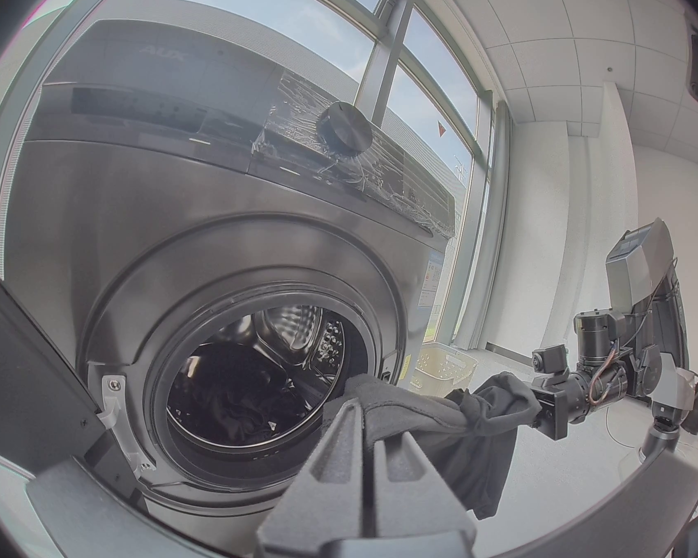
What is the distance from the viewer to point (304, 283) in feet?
0.754

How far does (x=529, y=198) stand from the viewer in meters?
1.740

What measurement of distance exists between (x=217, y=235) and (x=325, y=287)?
0.420 ft

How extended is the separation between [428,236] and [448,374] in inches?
34.66

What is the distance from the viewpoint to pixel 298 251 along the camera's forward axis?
0.216 metres

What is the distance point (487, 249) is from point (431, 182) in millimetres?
1975

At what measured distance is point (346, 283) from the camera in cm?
26.9

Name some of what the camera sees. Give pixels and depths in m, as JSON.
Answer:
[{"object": "basket", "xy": [440, 367], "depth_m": 0.971}, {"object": "washer", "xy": [215, 188], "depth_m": 0.149}]

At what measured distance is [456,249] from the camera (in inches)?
75.21

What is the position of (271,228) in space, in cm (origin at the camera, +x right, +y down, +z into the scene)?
(-7.2, -4.7, 19.1)

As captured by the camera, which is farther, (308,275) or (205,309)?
(308,275)

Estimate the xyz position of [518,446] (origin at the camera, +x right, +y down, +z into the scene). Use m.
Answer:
(0.798, 0.797, 0.652)

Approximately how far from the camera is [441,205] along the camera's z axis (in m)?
0.358

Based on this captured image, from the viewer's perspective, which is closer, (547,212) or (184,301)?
(184,301)

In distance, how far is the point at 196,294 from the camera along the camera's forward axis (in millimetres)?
163

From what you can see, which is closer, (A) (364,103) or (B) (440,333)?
(A) (364,103)

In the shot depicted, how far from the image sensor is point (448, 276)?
1949mm

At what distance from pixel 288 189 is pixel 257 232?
1.91 inches
